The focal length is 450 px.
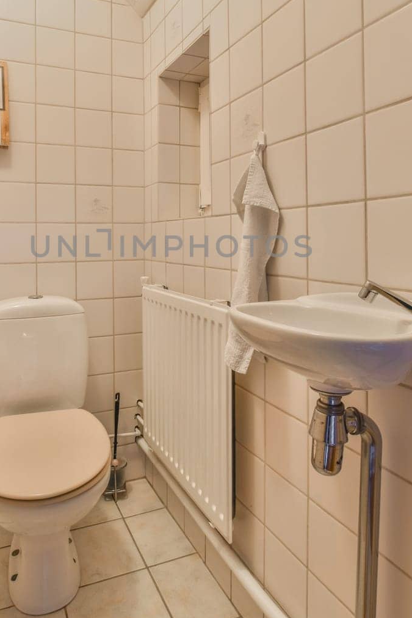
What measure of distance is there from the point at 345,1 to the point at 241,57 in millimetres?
387

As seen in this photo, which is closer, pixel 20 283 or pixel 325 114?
pixel 325 114

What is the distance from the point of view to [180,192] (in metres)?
1.76

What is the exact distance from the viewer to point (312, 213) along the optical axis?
0.97 meters

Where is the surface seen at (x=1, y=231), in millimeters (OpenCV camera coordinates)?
(-784, -300, 1636)

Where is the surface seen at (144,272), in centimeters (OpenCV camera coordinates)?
(-27, -17, 192)

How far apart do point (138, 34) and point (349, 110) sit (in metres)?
1.38

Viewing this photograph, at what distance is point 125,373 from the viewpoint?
1.95 m

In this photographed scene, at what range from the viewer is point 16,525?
114 centimetres

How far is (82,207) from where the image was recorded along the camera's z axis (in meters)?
1.76

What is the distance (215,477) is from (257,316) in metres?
0.63

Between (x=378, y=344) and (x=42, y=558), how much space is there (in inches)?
47.3

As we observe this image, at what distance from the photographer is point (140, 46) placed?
180 cm

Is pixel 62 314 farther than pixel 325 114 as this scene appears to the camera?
Yes

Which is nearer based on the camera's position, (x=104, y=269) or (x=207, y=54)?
(x=207, y=54)

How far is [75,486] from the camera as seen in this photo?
1140 mm

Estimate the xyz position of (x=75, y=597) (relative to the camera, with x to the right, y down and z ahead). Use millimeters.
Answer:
(-383, 819, 1410)

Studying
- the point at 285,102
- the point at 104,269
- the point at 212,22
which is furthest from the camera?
the point at 104,269

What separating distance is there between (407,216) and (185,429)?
3.17 ft

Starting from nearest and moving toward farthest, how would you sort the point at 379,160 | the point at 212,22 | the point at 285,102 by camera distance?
1. the point at 379,160
2. the point at 285,102
3. the point at 212,22

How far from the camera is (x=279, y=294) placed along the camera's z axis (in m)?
1.11

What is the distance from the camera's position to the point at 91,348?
1863 mm

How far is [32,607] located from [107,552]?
292mm
